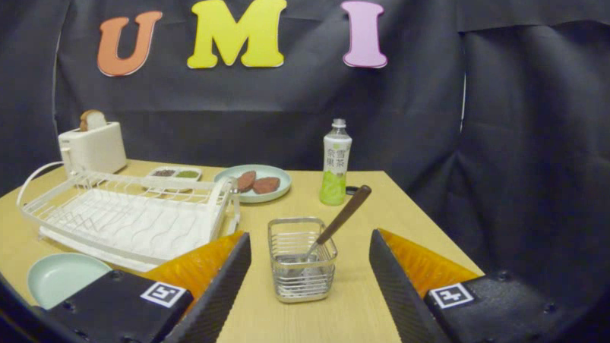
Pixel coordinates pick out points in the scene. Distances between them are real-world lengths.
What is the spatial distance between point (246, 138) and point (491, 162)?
0.881m

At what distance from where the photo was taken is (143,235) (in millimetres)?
346

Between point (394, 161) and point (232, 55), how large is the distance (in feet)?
2.481

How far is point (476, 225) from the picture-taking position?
2.407ft

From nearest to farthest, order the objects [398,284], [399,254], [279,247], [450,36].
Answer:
[398,284] < [399,254] < [279,247] < [450,36]

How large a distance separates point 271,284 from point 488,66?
3.164 ft

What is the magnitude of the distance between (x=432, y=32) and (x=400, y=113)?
0.418 meters

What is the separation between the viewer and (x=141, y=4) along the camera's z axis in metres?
0.574

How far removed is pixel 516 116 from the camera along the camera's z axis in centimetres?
54.0

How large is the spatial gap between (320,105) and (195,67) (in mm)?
485

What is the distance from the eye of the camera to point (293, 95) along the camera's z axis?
803 millimetres

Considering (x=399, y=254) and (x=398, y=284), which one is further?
(x=399, y=254)

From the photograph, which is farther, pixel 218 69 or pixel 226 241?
pixel 218 69

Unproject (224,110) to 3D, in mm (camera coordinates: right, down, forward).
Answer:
(-285, -238, 802)

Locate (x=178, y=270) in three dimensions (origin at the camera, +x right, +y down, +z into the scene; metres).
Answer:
(-0.061, 0.058, 0.098)

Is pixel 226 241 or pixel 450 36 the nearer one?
pixel 226 241

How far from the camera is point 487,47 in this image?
1.905 ft

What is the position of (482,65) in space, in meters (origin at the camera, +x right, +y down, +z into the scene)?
(0.655, -0.416, 0.633)

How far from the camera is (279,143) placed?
2.830ft

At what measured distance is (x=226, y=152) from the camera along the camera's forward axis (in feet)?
2.809

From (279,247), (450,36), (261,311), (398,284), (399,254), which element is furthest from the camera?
(450,36)

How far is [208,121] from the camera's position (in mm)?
809

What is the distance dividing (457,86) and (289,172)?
74.6cm
